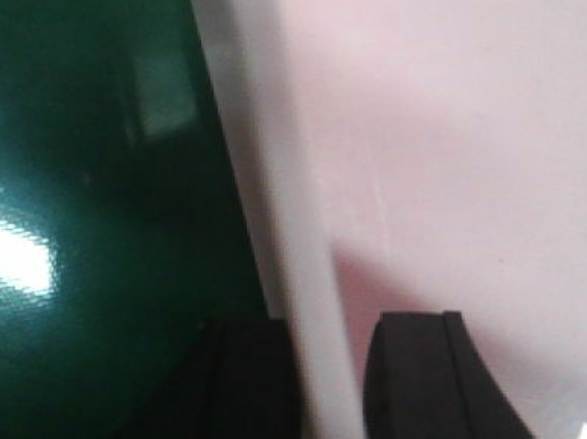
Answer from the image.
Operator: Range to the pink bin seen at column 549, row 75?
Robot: Looking through the camera, the pink bin seen at column 549, row 75 is about 18.4 centimeters away.
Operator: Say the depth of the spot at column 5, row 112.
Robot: Relative to the camera, the spot at column 5, row 112 sits at a depth of 17.7 centimeters.
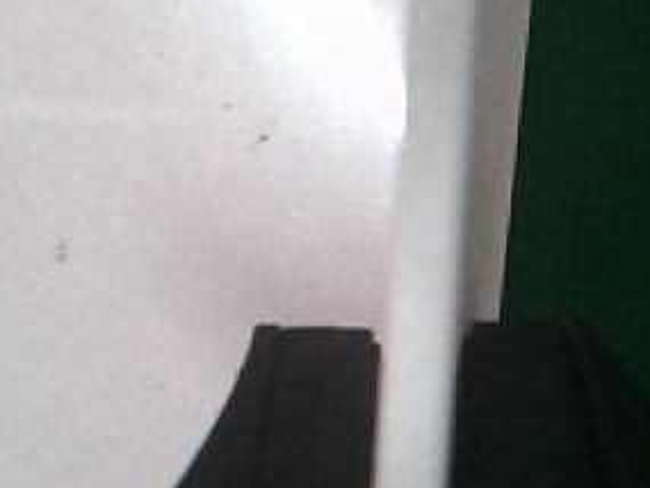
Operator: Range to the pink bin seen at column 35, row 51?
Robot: Looking through the camera, the pink bin seen at column 35, row 51 is about 19.2 centimeters away.
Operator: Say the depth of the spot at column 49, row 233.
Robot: Relative to the camera, the spot at column 49, row 233 sits at a depth of 19.7 centimeters.
